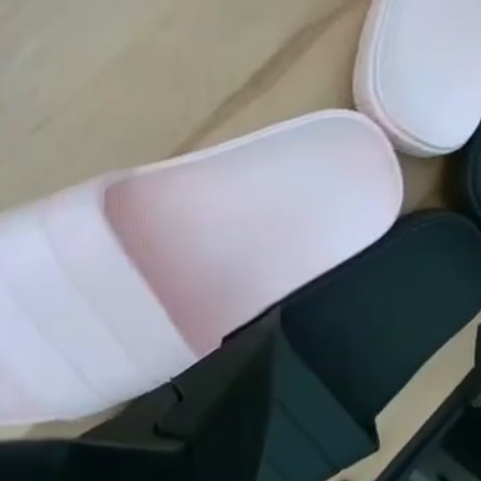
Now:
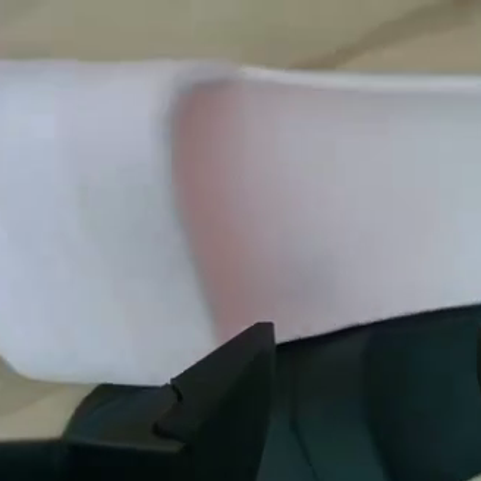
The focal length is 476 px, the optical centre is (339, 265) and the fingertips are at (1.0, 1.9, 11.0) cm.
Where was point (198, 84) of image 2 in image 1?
[109, 188]
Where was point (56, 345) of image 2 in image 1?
[81, 387]
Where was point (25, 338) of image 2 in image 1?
[59, 390]
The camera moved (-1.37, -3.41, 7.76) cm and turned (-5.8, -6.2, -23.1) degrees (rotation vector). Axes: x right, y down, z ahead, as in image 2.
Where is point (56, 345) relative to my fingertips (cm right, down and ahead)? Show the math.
In image 1: (81, 387)
Lens distortion: small
With the camera's turn undone = (81, 387) rotated by (5.8, 6.2, 23.1) degrees = (129, 240)
Disparity in y = 240 - 345 = -105 px
Pixels from centre = 240 - 265 = -25 px
Depth = (focal length * move down - pixels from centre * move ahead) / disparity = (476 * (-3.41) - (-25) * 7.76) / (-105) = (-1623.16 - (-194)) / (-105) = -1429.16 / (-105) = 13.6 cm
Right of the camera = (x - centre x) * depth / focal length = (56 - 339) * 13.6 / 476 = -8.1 cm
Down from the camera = (y - centre y) * depth / focal length = (345 - 265) * 13.6 / 476 = 2.3 cm
From the fingertips = (right, down, depth) - fingertips = (-8.1, 2.3, 13.6) - (1.0, 1.9, 11.0) = (-9.1, 0.4, 2.6) cm
Between the fingers? no
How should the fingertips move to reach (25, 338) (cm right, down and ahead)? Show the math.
In image 1: (59, 390)
Lens distortion: small
With the camera's turn undone = (59, 390) rotated by (5.8, 6.2, 23.1) degrees = (110, 234)
Disparity in y = 234 - 338 = -104 px
Pixels from centre = 234 - 265 = -31 px
Depth = (focal length * move down - pixels from centre * move ahead) / disparity = (476 * (-3.41) - (-31) * 7.76) / (-104) = (-1623.16 - (-240.56)) / (-104) = -1382.6 / (-104) = 13.3 cm
Right of the camera = (x - centre x) * depth / focal length = (25 - 339) * 13.3 / 476 = -8.8 cm
Down from the camera = (y - centre y) * depth / focal length = (338 - 265) * 13.3 / 476 = 2.0 cm
From the fingertips = (right, down, depth) - fingertips = (-8.8, 2.0, 13.3) - (1.0, 1.9, 11.0) = (-9.8, 0.1, 2.3) cm
Between the fingers? no
